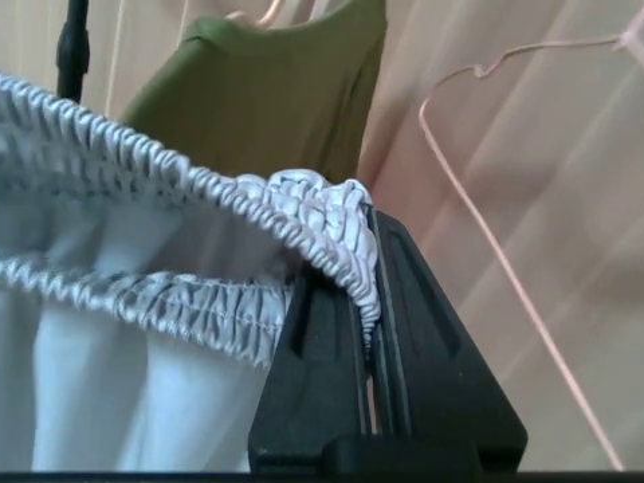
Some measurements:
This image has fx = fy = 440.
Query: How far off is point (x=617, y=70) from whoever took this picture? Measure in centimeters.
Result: 37.3
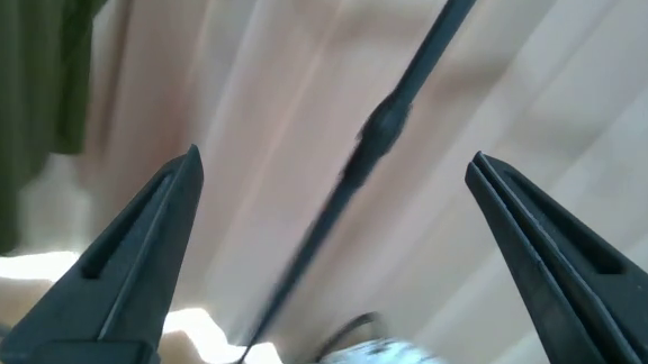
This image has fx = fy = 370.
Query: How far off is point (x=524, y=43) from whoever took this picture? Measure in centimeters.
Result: 51.3
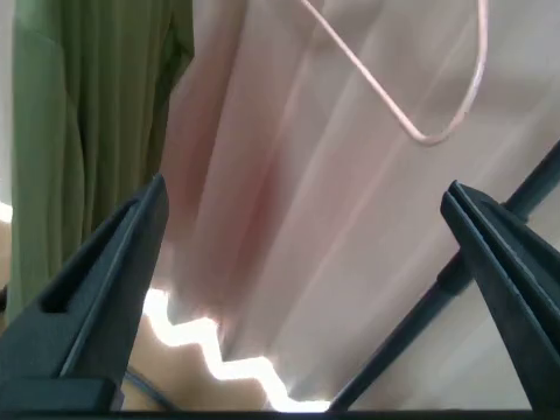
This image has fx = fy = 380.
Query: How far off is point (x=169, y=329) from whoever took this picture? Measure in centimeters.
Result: 93.6
